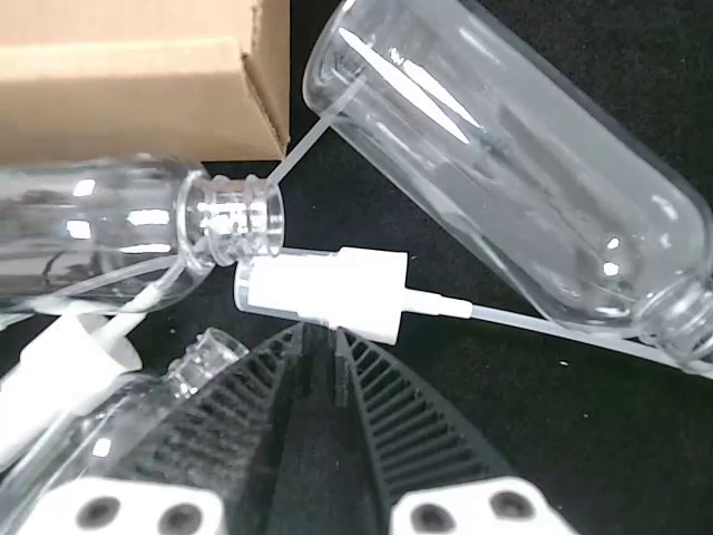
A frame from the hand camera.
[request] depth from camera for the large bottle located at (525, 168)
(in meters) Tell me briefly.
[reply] About 0.15 metres from the camera.
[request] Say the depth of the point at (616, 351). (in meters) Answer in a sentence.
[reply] I'd estimate 0.17 metres.
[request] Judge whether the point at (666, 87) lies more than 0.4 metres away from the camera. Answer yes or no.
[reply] No.
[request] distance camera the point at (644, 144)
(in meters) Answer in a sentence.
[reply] It's 0.17 metres away.
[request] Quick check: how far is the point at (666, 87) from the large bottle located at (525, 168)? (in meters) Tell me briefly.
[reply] Around 0.07 metres.
